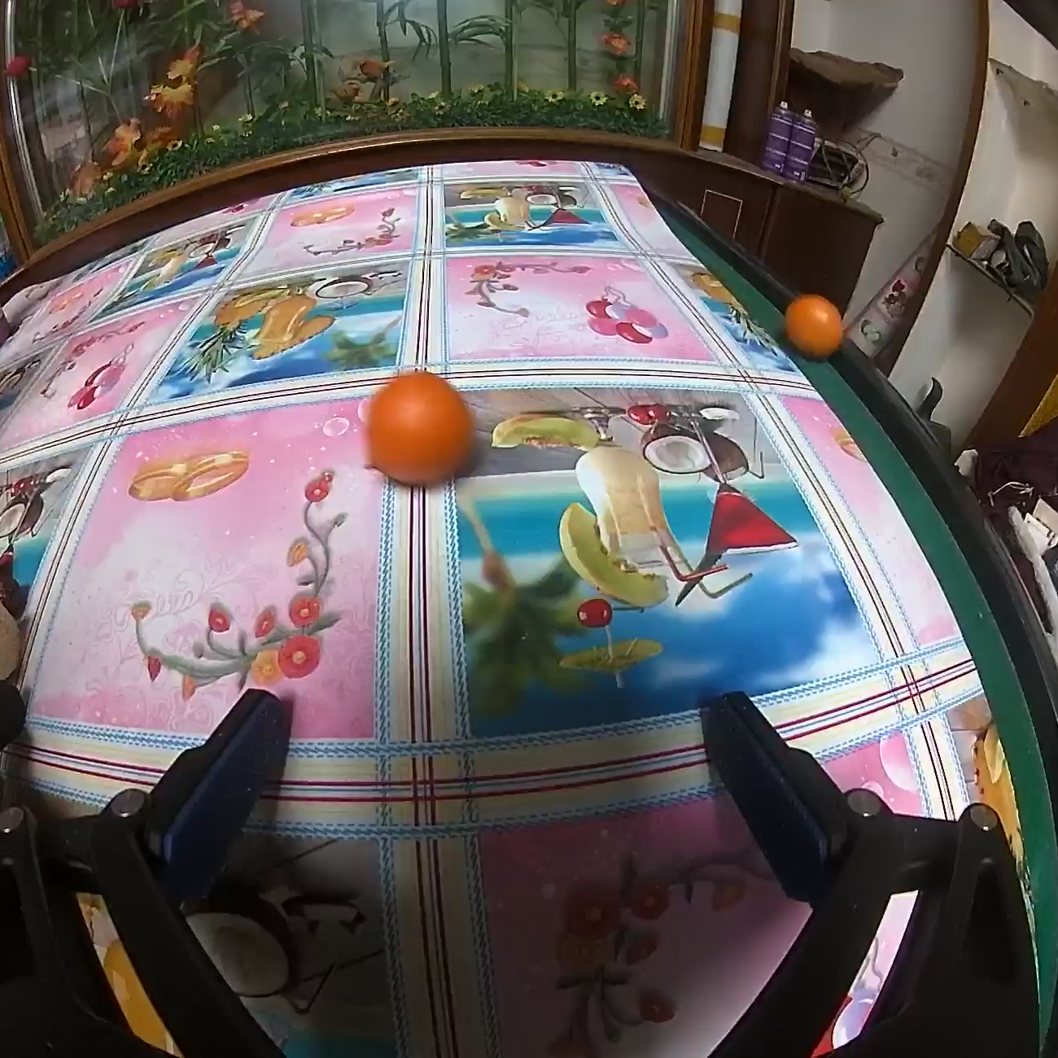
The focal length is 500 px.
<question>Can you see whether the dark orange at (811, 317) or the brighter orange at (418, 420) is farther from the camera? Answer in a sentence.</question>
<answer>Of the dark orange at (811, 317) and the brighter orange at (418, 420), the one with the larger depth is the dark orange.</answer>
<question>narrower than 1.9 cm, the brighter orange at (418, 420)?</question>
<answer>no</answer>
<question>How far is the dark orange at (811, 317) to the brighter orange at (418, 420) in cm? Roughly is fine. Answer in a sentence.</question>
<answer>Taking depth into account, the dark orange at (811, 317) and the brighter orange at (418, 420) are 21 cm apart.</answer>
